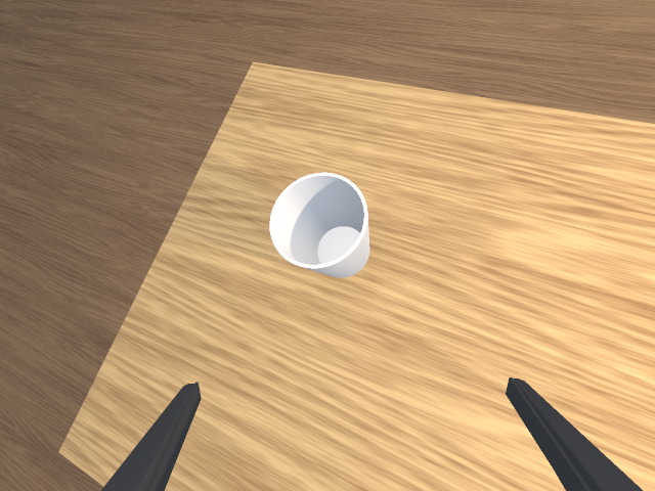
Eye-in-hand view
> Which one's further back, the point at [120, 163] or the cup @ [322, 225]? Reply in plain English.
Ranking the point at [120, 163] and the cup @ [322, 225] by depth, the farther comes out as the point at [120, 163].
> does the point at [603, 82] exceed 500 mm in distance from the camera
yes
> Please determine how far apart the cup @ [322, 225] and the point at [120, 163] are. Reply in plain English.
distance from the cup @ [322, 225] to the point at [120, 163] is roughly 1302 mm
